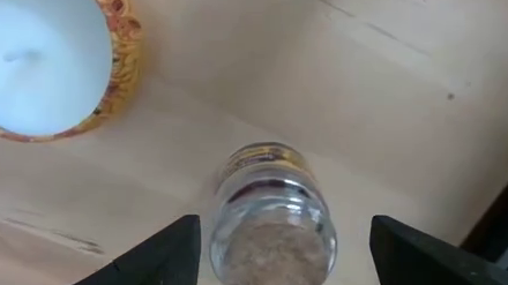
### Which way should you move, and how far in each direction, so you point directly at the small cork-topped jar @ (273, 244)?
Left 0.2 in and down 0.0 in.

